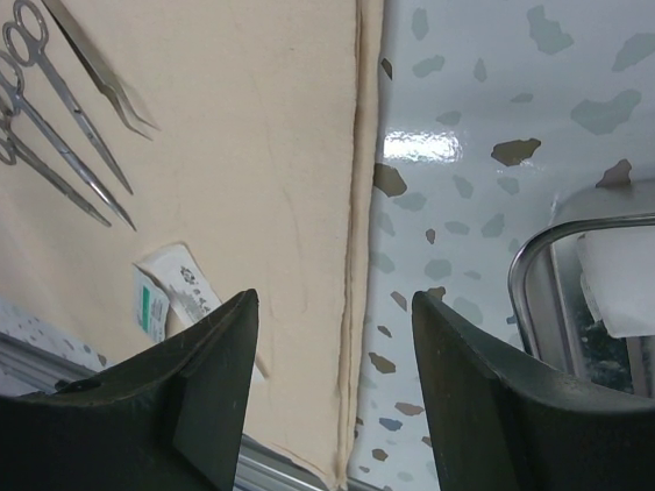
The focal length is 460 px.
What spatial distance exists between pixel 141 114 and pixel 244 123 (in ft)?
0.270

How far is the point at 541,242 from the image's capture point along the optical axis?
15.4cm

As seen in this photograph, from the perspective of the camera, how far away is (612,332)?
0.187 meters

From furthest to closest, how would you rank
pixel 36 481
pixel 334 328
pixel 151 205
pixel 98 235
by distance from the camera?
pixel 98 235, pixel 151 205, pixel 334 328, pixel 36 481

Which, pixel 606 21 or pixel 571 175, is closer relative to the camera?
pixel 606 21

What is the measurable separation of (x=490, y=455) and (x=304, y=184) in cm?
18.7

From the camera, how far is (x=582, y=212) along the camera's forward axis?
0.546 feet

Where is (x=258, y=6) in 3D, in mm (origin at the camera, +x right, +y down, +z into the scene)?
(-31, -109, 207)

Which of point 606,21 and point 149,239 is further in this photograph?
point 149,239

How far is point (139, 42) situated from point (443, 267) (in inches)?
8.17

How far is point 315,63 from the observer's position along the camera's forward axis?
206mm

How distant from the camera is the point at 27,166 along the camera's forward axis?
0.390 metres

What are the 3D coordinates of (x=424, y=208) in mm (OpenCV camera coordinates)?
(47, -18, 222)

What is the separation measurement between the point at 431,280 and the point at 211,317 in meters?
0.148

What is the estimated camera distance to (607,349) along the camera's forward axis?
0.207 metres

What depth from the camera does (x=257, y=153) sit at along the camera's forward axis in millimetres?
251

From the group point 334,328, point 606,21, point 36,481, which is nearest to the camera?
point 36,481

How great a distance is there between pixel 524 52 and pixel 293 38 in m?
0.099

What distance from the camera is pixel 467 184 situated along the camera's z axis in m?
0.205

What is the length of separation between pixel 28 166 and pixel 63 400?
402mm

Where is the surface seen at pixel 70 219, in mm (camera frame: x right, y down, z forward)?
(-221, -23, 396)

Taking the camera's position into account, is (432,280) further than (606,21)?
Yes

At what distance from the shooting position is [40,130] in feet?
1.146
